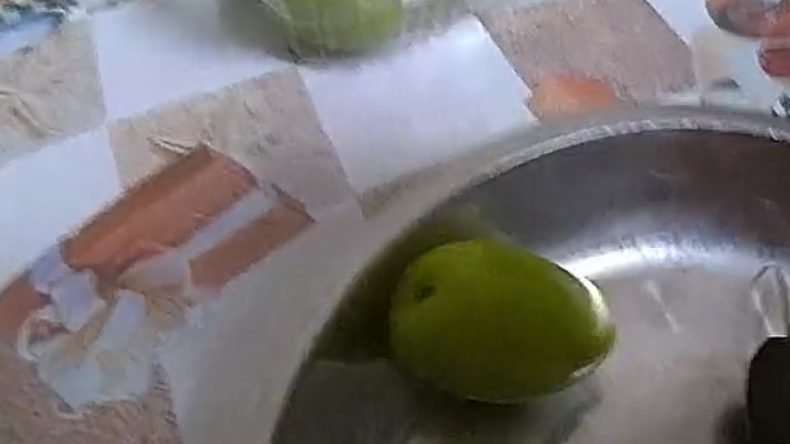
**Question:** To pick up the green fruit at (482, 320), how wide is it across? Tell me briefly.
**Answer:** I'd put it at 4.8 cm.

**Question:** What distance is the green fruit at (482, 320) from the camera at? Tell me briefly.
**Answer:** About 16.5 cm from the camera.

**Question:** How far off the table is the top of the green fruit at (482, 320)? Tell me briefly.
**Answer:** It reaches 4.0 cm.

